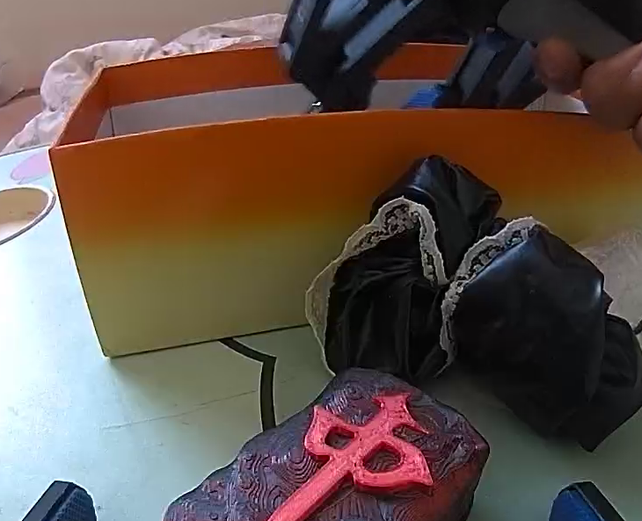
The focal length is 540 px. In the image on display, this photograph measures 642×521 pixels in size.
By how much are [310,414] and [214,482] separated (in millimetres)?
23

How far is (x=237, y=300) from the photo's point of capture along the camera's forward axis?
157 millimetres

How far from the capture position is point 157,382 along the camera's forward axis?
5.82 inches

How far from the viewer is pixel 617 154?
6.29 inches

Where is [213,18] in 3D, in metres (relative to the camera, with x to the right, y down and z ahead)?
(-0.264, -0.614, 1.240)

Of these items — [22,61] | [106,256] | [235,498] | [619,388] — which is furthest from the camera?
[22,61]

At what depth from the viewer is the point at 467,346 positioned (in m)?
0.124

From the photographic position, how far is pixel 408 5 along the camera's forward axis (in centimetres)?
13.0

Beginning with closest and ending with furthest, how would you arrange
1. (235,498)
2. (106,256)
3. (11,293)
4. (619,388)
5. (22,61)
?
(235,498), (619,388), (106,256), (11,293), (22,61)

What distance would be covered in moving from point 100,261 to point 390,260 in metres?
0.078

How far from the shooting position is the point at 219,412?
0.451ft

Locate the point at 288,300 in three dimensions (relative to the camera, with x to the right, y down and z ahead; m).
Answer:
(-0.010, 0.012, 0.161)

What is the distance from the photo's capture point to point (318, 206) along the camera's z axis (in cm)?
14.6

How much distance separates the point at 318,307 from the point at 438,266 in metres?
0.034

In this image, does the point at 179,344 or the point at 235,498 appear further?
the point at 179,344

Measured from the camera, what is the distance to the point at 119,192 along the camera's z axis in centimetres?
13.1

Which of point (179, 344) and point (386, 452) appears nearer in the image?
point (386, 452)

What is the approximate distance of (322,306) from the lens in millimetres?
139

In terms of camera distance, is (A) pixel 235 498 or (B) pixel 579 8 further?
(B) pixel 579 8

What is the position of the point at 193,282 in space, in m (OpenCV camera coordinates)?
(-0.036, 0.006, 0.151)

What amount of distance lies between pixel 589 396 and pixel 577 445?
0.071 feet

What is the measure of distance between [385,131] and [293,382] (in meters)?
0.072
